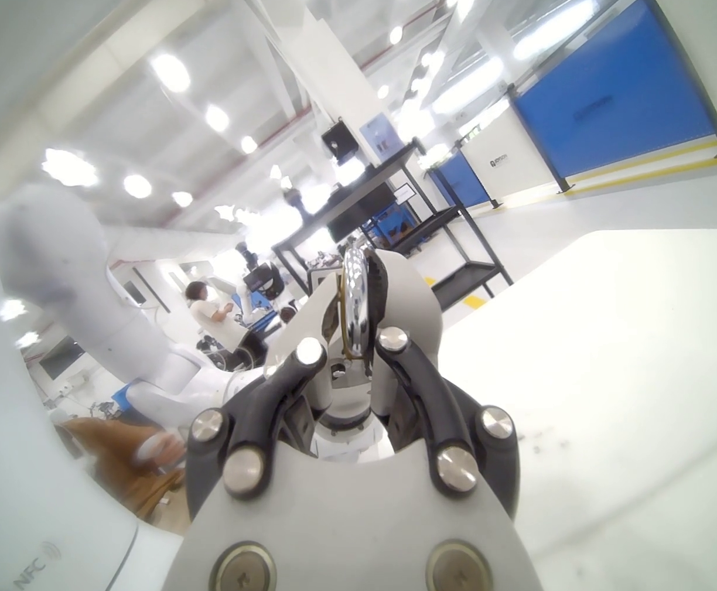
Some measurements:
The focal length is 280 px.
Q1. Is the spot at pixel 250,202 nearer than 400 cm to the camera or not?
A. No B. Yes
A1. A

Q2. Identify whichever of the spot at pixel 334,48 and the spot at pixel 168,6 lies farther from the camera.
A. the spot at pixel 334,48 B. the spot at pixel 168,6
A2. A

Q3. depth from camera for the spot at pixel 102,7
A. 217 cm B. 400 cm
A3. A

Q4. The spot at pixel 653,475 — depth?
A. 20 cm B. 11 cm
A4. A

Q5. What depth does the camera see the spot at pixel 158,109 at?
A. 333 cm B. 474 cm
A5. A

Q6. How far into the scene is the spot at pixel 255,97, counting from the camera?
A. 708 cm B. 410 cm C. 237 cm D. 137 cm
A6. B

